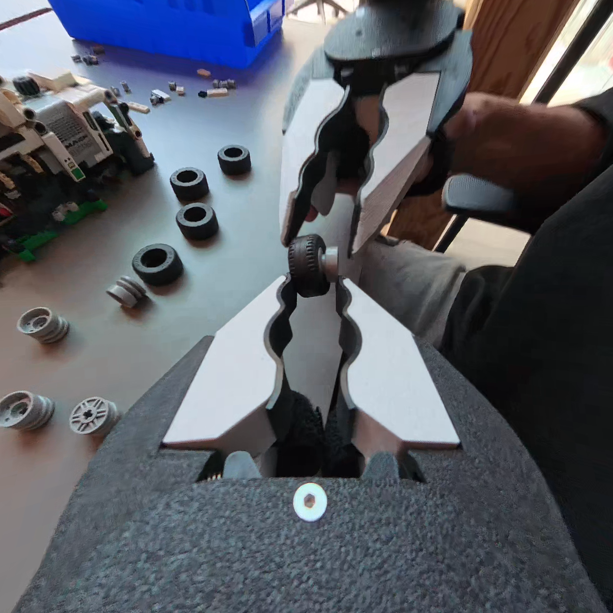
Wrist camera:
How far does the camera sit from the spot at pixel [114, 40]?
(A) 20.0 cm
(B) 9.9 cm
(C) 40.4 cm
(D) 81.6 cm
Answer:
(C) 40.4 cm
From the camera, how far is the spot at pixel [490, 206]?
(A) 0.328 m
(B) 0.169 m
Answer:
(A) 0.328 m
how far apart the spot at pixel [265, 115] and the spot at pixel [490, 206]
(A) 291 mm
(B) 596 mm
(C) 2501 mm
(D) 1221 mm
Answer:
(A) 291 mm
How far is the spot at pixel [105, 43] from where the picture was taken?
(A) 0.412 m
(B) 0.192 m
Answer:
(A) 0.412 m
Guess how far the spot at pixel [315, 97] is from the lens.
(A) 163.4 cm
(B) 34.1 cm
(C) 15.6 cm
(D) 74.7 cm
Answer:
(C) 15.6 cm
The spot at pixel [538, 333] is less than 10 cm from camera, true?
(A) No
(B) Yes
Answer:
(A) No
